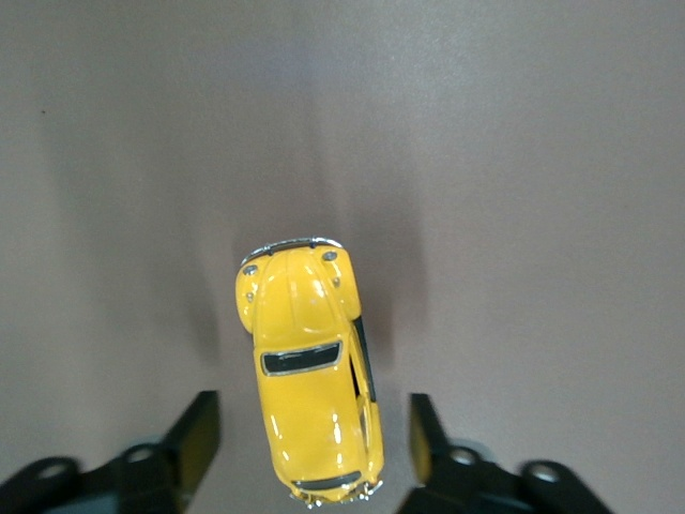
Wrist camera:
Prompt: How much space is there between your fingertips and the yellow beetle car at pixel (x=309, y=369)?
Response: 1.1 in

